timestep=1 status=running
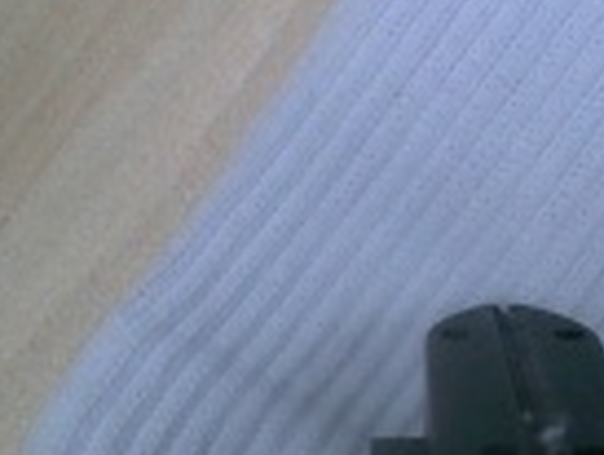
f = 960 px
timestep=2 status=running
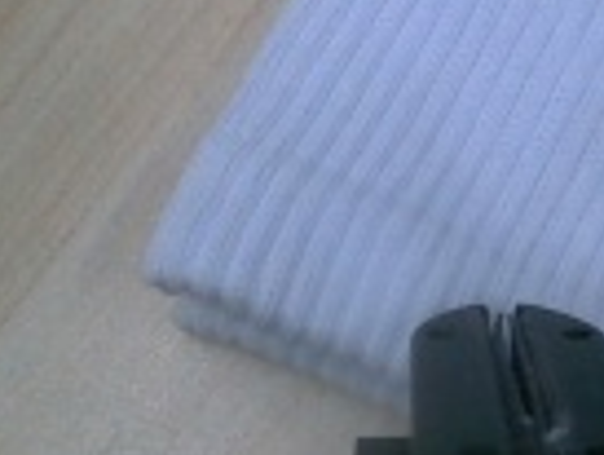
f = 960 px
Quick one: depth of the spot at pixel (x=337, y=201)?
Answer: It's 104 millimetres away.
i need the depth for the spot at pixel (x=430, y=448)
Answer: Its depth is about 66 millimetres.
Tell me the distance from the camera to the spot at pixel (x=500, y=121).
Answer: 109 millimetres.
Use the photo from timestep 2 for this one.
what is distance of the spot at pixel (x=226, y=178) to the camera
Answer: Roughly 109 millimetres.
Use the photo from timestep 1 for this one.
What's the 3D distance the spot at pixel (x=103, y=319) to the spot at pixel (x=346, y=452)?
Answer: The distance is about 35 millimetres.
